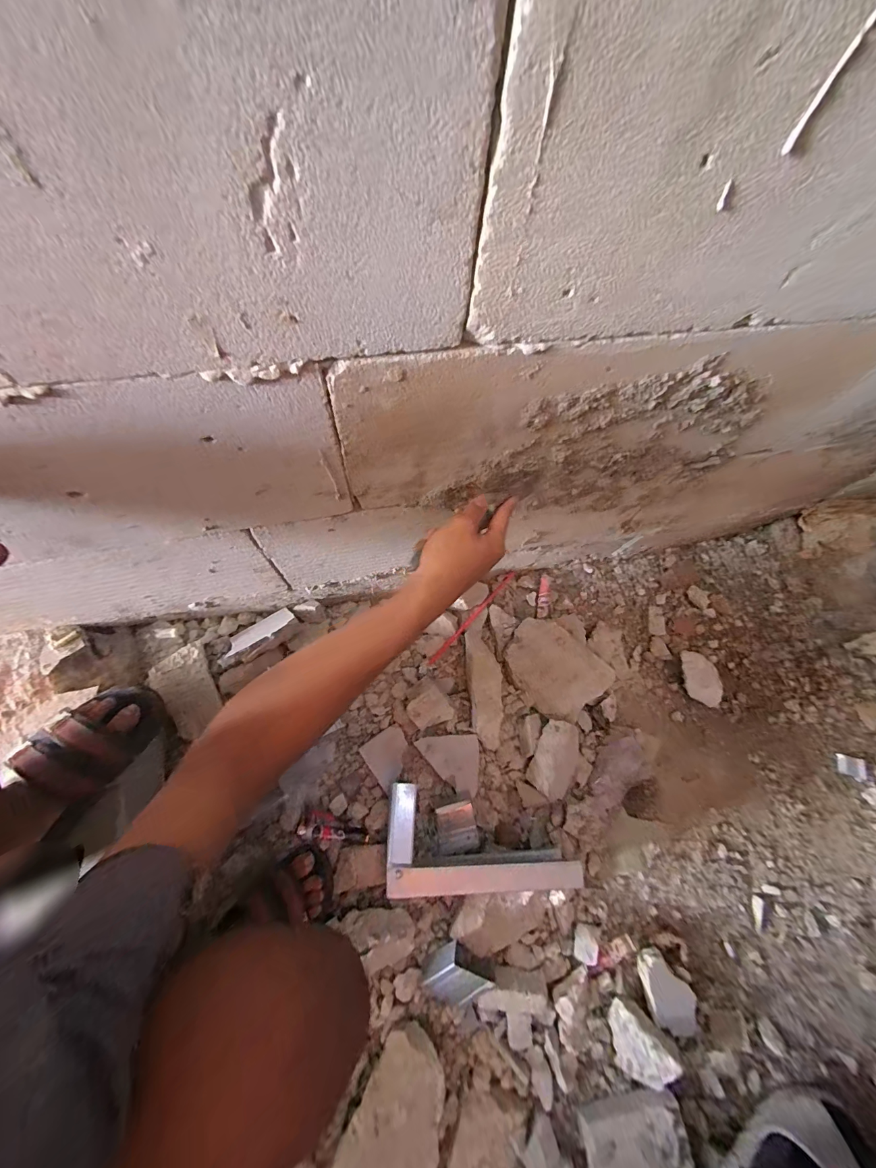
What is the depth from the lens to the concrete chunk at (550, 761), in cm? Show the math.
Edges: (574, 724), (546, 798)
Physical size across the line of sight ≈ 13.9 cm
Size in pixels = √((574 − 546)² + (798 − 724)²) = 79 px
Focal length ≈ 380 px
Depth = focal length × physical size ÷ size in pixels = 380 × 13.9 ÷ 79 = 66.9 cm
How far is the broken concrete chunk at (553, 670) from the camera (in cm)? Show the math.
Edges: (517, 627), (594, 703)
Physical size across the line of sight ≈ 20.7 cm
Size in pixels = √((594 − 517)² + (703 − 627)²) = 108 px
Depth = focal length × physical size ÷ size in pixels = 380 × 20.7 ÷ 108 = 72.8 cm
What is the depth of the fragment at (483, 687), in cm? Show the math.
Edges: (477, 622), (490, 751)
Physical size across the line of sight ≈ 23.8 cm
Size in pixels = √((490 − 477)² + (751 − 622)²) = 130 px
Depth = focal length × physical size ÷ size in pixels = 380 × 23.8 ÷ 130 = 69.6 cm
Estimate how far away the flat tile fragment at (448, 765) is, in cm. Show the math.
Edges: (415, 746), (479, 746)
Physical size across the line of sight ≈ 11.5 cm
Size in pixels = 479 − 415 = 64 px
Depth = focal length × physical size ÷ size in pixels = 380 × 11.5 ÷ 64 = 68.3 cm
